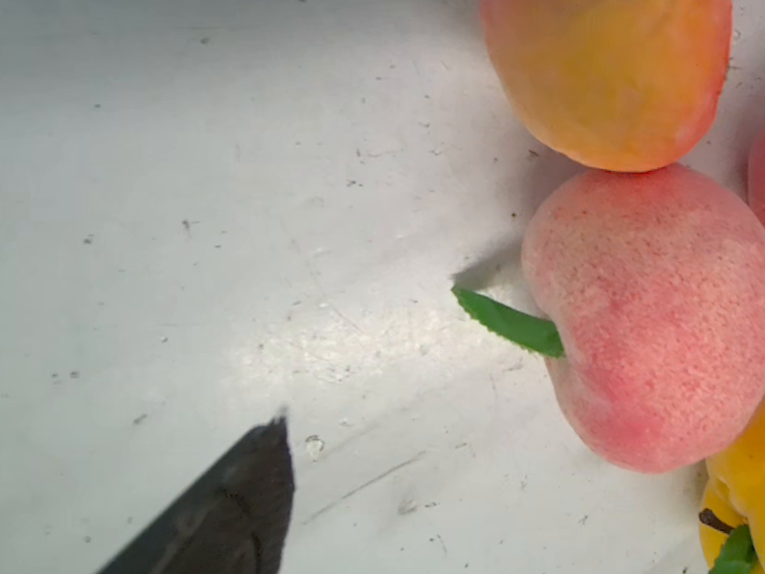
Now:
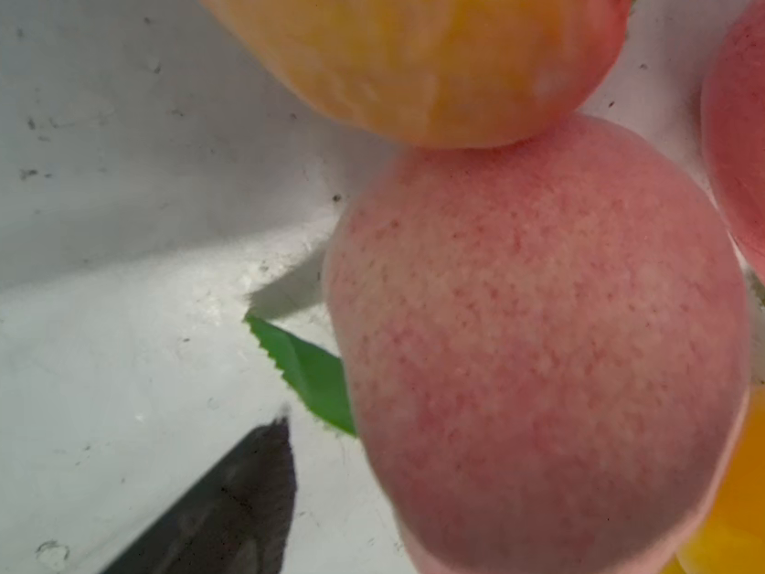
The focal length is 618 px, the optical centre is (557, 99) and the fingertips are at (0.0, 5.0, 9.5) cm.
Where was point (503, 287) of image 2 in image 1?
[653, 241]
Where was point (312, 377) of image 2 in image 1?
[507, 319]
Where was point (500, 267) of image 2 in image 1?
[650, 231]
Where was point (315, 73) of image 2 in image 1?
[569, 126]
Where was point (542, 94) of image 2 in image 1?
[678, 138]
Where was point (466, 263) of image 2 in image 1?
[631, 229]
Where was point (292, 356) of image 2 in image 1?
[490, 309]
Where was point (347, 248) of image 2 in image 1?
[554, 226]
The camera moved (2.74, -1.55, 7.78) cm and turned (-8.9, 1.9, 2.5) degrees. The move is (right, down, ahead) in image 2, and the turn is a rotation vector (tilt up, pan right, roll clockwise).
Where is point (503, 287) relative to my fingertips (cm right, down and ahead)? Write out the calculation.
In image 1: (653, 241)
Lens distortion: small
Corrected for the turn = (653, 241) rotated by (8.9, -1.9, -2.5) degrees = (634, 139)
Parallax in y = 139 - 287 = -148 px
Pixels from centre = 139 - 99 = 40 px
Depth = (focal length * move down - pixels from centre * move ahead) / parallax = (618 * (-1.55) - 40 * 7.78) / (-148) = (-957.9 - 311.2) / (-148) = -1269.1 / (-148) = 8.6 cm
Right of the camera ≈ -0.8 cm
Down from the camera ≈ 2.4 cm
From the fingertips = (right, down, depth) - fingertips = (-0.8, 2.4, 8.6) - (0.0, 5.0, 9.5) = (-0.8, -2.6, -0.9) cm
Between the fingers? no
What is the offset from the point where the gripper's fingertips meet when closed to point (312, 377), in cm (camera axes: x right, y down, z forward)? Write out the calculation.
In image 1: (507, 319)
Lens distortion: small
Corrected for the turn = (507, 319) rotated by (8.9, -1.9, -2.5) degrees = (496, 219)
Parallax in x = 496 - 312 = 184 px
Pixels from centre = 496 - 557 = -61 px
Depth = (focal length * move right - pixels from centre * move ahead) / parallax = (618 * 2.74 - (-61) * 7.78) / 184 = (1693.32 - (-474.58)) / 184 = 2167.9 / 184 = 11.8 cm
Right of the camera ≈ -4.7 cm
Down from the camera ≈ 4.9 cm
From the fingertips = (right, down, depth) - fingertips = (-4.7, 4.9, 11.8) - (0.0, 5.0, 9.5) = (-4.7, -0.1, 2.3) cm
Between the fingers? no
